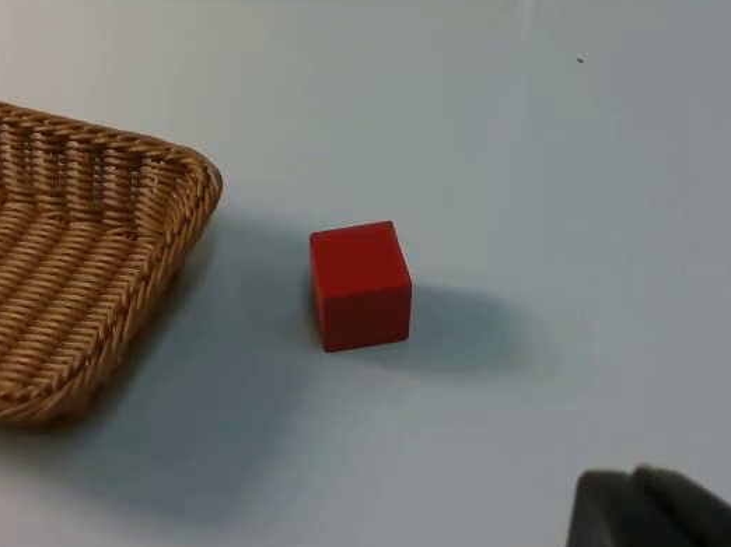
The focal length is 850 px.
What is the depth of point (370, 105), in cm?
65.0
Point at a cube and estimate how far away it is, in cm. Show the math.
Pixel: (359, 269)
Edge pixels: (352, 228), (371, 345)
Size in pixels = √((371 - 352)² + (345 - 228)²) = 119 px
Real size ≈ 6.8 cm
Distance from the camera = focal length × real size / size in pixels = 850 × 6.8 / 119 = 48.6 cm
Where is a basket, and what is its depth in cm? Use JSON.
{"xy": [25, 234], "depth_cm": 54.8}
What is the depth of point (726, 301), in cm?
50.8
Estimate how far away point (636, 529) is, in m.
0.100
